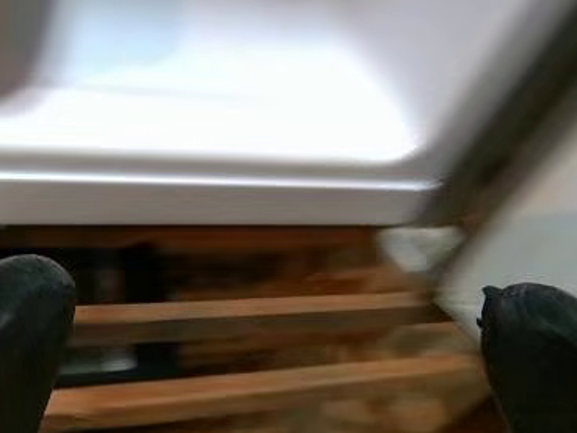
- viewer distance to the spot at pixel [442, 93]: 22.5 centimetres
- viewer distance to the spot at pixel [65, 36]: 24.5 centimetres
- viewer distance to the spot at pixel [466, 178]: 22.6 centimetres
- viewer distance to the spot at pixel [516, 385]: 9.3 centimetres
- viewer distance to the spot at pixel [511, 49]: 19.8 centimetres
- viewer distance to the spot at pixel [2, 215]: 18.1 centimetres
